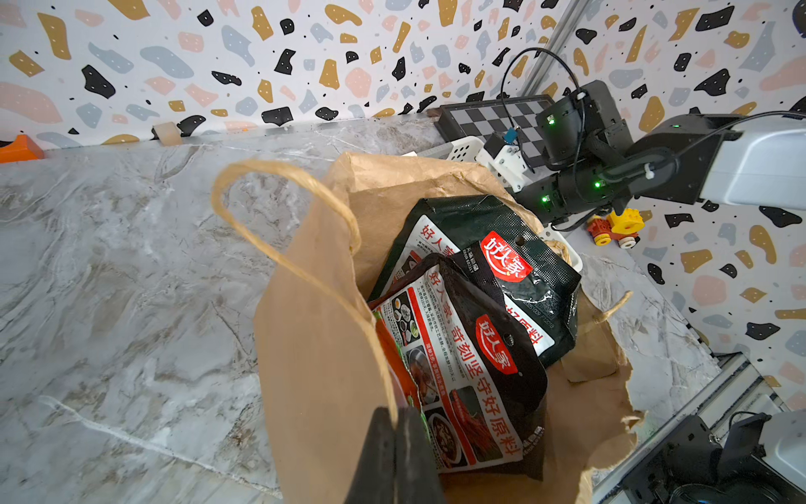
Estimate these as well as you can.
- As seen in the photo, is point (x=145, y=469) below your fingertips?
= yes
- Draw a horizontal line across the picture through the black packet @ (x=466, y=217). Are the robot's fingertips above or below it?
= below
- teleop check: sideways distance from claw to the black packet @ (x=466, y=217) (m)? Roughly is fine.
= right 0.06
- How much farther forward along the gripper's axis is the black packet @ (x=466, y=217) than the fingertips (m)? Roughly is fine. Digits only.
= 0.18
